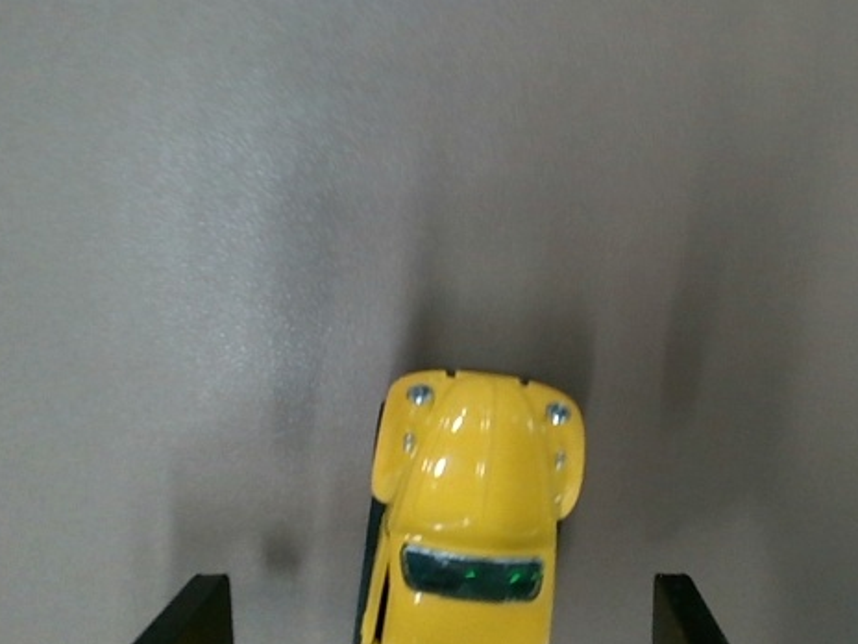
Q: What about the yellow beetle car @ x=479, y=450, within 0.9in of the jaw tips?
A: no
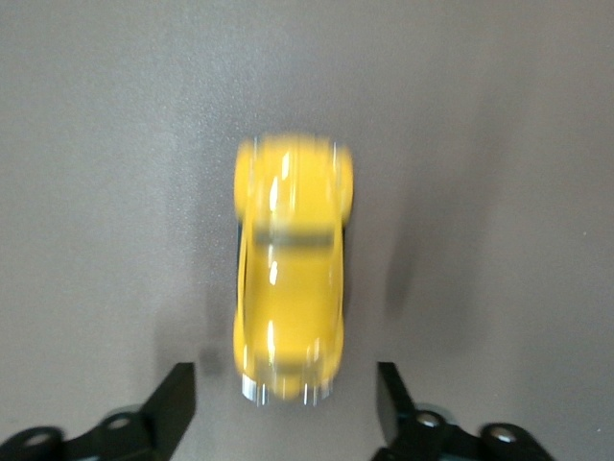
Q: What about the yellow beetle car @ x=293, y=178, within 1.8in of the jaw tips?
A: no
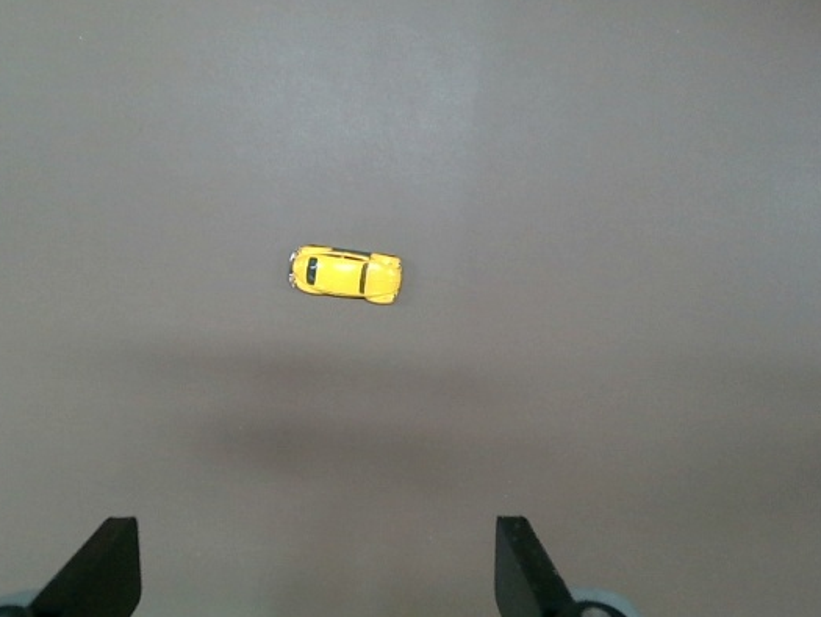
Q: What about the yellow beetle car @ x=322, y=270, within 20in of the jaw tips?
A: yes
